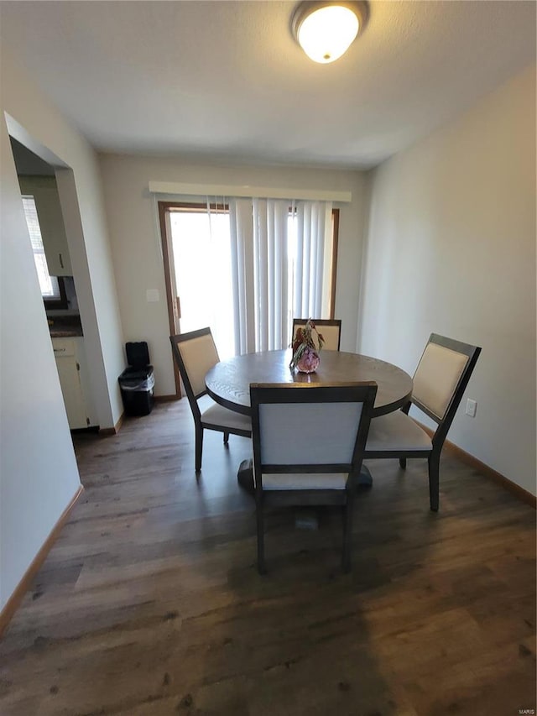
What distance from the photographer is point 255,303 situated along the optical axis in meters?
3.25

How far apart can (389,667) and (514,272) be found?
208cm

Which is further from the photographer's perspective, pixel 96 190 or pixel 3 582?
pixel 96 190

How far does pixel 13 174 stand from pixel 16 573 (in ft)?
6.07

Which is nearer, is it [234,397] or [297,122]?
[234,397]

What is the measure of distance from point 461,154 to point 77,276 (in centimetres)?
295

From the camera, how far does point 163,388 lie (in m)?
3.30

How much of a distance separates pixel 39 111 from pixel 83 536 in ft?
7.91

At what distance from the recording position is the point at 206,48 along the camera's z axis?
1415 millimetres

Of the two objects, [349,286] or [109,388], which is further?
[349,286]

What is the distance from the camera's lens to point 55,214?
7.94 feet

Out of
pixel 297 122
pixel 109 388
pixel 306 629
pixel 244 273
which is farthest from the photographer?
pixel 244 273

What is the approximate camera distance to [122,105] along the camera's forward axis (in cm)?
189

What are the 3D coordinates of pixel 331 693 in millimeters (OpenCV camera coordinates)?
(210, 1129, 979)

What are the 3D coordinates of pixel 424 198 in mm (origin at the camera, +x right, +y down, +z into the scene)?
(1289, -1320, 2410)

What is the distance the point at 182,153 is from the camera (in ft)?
8.64

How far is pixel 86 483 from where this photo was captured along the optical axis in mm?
1987

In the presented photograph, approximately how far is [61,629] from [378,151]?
3.77 m

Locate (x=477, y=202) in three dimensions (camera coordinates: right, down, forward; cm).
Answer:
(142, -105, 197)

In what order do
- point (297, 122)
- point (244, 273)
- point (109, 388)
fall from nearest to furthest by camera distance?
point (297, 122) → point (109, 388) → point (244, 273)

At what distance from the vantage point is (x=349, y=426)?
1.15 m

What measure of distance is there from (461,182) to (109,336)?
10.0ft

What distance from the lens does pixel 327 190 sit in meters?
3.05
